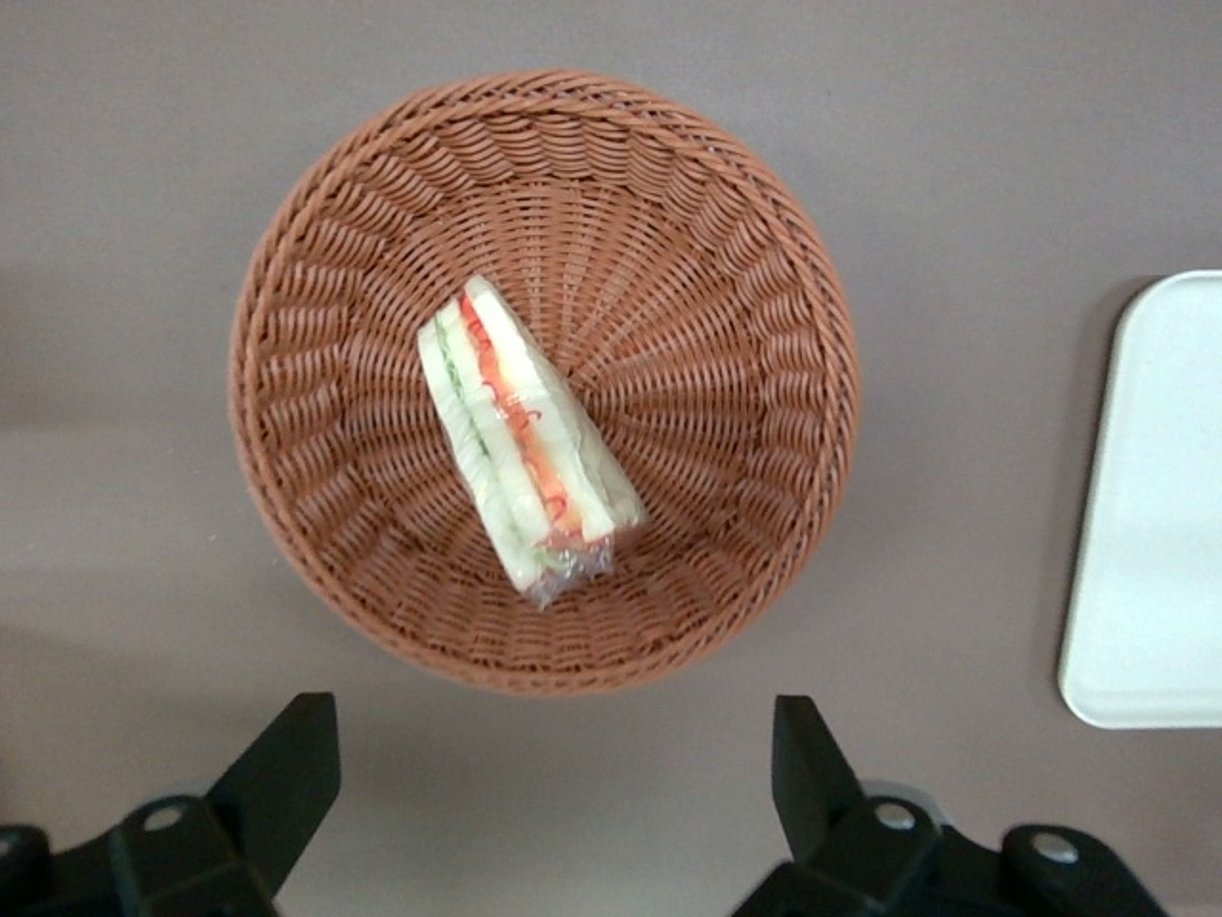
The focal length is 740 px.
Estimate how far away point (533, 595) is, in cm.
28.6
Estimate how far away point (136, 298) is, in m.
0.382
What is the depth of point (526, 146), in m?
0.334
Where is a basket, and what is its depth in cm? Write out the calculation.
Position in the image: (747, 251)
Opposite edges: (288, 196), (799, 568)
Apparent size = √((799 − 288)² + (568 − 196)²) = 632 px
Real size ≈ 28.8 cm
Distance from the camera = focal length × real size ÷ apparent size = 740 × 28.8 ÷ 632 = 33.7 cm
